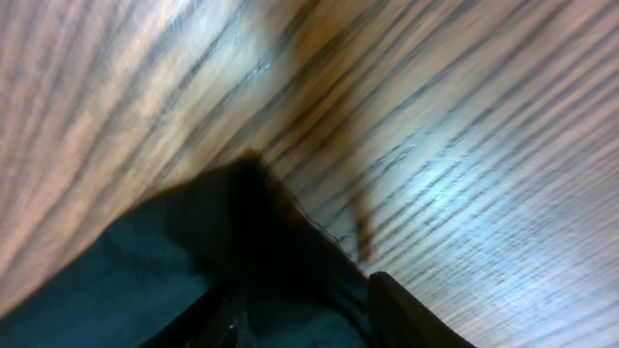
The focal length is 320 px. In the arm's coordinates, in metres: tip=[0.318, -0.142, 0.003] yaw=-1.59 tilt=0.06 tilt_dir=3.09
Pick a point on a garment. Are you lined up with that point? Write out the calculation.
Garment: pixel (211, 271)
Where the gripper would land: (306, 267)
Gap right in the picture: about -0.031 m
Gap up in the picture: about -0.003 m
Picture right, in the arm's axes = (cos(yaw), sin(yaw)) = (cos(-1.59), sin(-1.59)) = (-0.019, -1.000)
Picture up, in the arm's axes = (-sin(yaw), cos(yaw)) = (1.000, -0.019)
Move = gap right * picture right + gap up * picture up = -0.031 * (-0.019, -1.000) + (-0.003) * (1.000, -0.019) = (-0.002, 0.031) m
Goal = tip + move = (0.318, -0.142) + (-0.002, 0.031) = (0.316, -0.111) m
Distance to move = sqrt((-0.002)^2 + 0.031^2) = 0.031 m
Lined up (within 0.02 m)? 0.031 >= 0.02, so no
